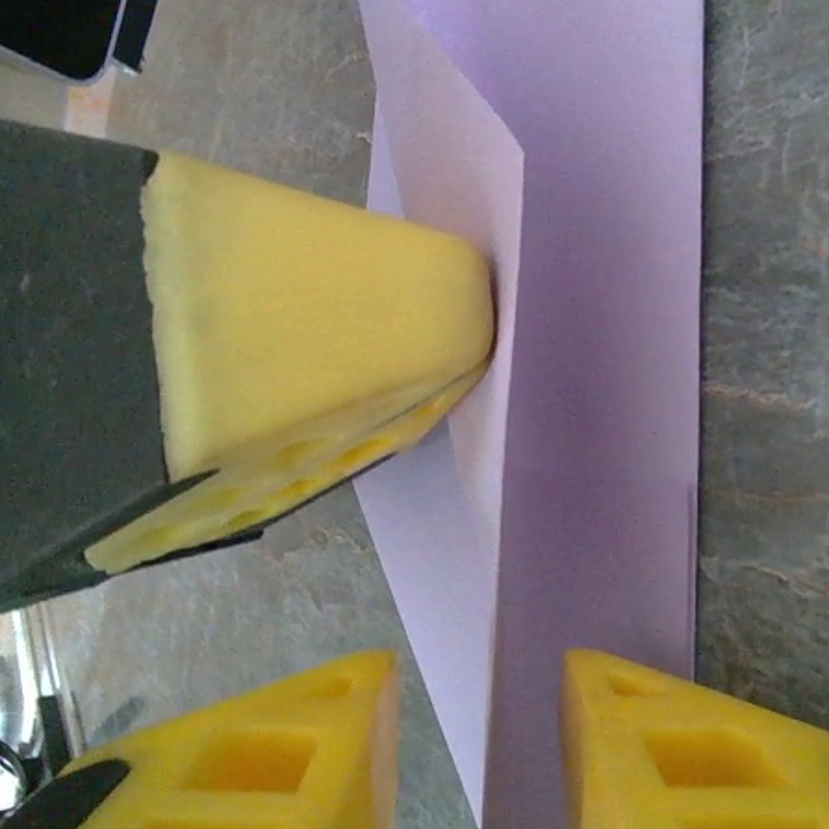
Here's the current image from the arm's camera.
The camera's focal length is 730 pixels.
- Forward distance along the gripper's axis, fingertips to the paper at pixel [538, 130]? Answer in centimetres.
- 6.4 cm
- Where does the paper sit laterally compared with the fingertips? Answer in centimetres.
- right: 1.0 cm
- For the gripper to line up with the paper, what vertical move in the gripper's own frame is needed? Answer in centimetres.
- up: 6.1 cm
